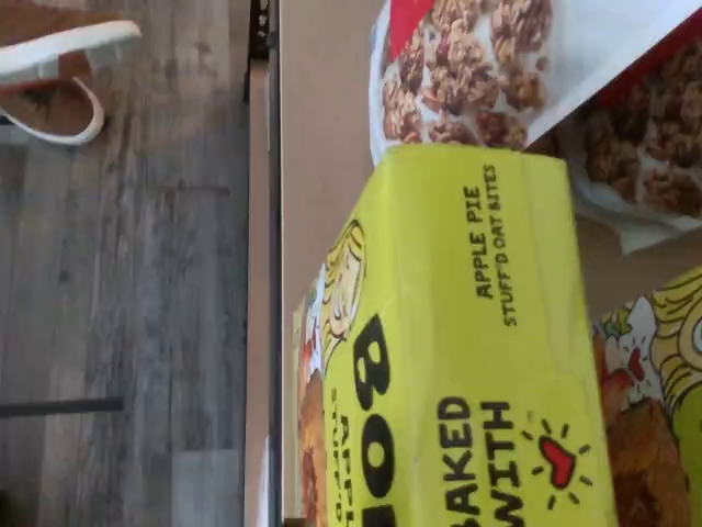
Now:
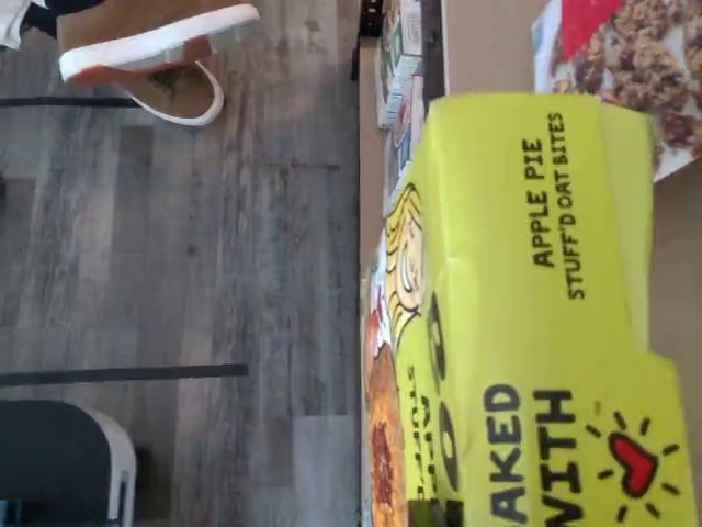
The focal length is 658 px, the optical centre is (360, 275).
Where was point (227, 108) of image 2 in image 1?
[109, 127]
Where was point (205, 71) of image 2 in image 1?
[84, 88]
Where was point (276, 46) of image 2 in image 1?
[164, 66]
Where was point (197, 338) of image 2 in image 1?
[68, 371]
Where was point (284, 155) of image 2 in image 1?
[170, 177]
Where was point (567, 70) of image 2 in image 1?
[393, 70]
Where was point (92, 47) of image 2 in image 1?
out of view
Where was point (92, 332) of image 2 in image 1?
out of view
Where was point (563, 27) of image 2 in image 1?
[391, 27]
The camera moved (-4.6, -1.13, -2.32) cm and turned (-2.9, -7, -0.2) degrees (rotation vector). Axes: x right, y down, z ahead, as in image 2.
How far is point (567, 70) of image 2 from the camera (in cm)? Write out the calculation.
In image 1: (393, 70)
Lens distortion: small
Without the rotation = (393, 70) rotated by (2.9, 7, 0.2) degrees = (477, 30)
Shift in x = 477 - 567 = -90 px
Pixels from centre = 477 - 360 = 117 px
Depth = (focal length × move right - pixels from centre × move ahead) / shift = (658 × (-4.6) - 117 × (-2.32)) / (-90) = (-3026.8 - (-271.44)) / (-90) = -2755.36 / (-90) = 30.6 cm
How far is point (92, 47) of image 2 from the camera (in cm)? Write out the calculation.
In image 1: out of view, so can't triangulate
Depth ≈ 99.1 cm
